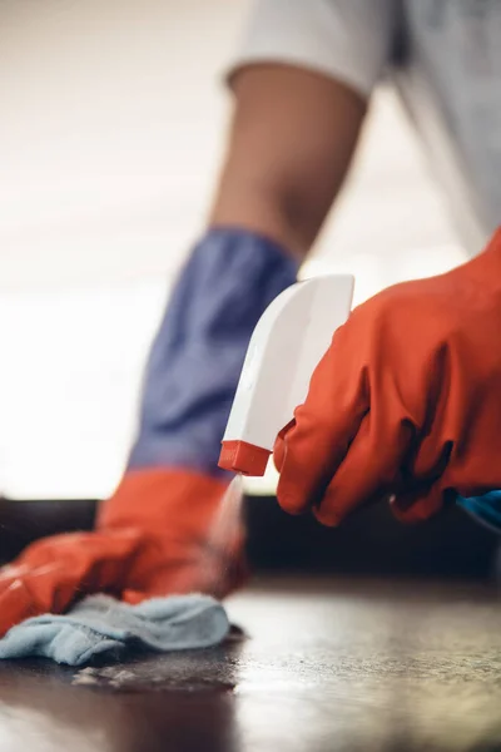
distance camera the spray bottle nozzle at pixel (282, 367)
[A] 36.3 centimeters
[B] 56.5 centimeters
B
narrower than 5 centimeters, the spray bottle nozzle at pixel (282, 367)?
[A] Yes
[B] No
A
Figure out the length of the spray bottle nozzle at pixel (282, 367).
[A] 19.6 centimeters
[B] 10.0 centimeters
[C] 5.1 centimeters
B
